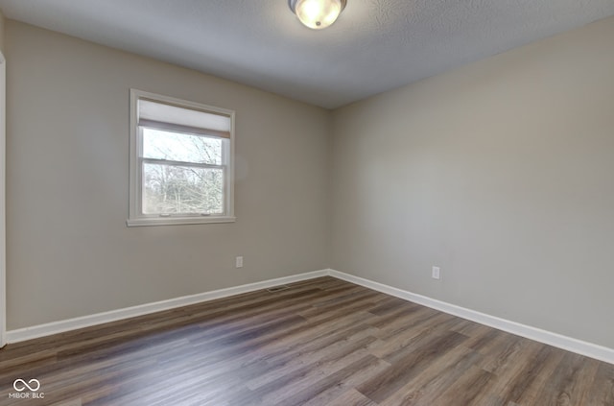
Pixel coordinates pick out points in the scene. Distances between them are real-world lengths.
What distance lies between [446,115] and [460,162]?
533 mm

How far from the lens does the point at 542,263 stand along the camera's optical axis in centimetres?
240

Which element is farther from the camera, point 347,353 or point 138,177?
point 138,177

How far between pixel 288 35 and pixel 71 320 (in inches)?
120

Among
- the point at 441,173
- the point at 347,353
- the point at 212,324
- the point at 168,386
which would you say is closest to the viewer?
the point at 168,386

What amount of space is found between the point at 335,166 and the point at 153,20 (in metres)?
2.80

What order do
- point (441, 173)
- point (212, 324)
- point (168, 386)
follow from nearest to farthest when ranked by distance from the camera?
point (168, 386) < point (212, 324) < point (441, 173)

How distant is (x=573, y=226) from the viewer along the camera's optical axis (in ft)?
7.41

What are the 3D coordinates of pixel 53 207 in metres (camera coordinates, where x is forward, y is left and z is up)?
(2.38, 2.12, -0.04)

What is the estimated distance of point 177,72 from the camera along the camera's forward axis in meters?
2.96

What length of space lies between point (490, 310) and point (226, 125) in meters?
3.36

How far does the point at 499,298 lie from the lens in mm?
2648

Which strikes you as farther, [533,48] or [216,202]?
[216,202]

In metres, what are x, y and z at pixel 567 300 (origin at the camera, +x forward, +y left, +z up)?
(2.28, -2.08, -0.78)

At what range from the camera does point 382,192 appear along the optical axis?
3662mm

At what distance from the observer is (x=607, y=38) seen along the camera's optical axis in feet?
6.93

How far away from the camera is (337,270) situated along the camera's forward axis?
430 centimetres

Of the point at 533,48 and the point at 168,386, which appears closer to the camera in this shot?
the point at 168,386

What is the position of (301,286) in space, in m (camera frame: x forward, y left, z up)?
(3.80, 0.07, -1.11)

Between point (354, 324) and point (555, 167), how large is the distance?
7.09 feet

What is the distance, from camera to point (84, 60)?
98.3 inches

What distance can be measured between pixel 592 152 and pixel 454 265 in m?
1.45

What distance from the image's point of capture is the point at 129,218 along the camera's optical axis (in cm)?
271
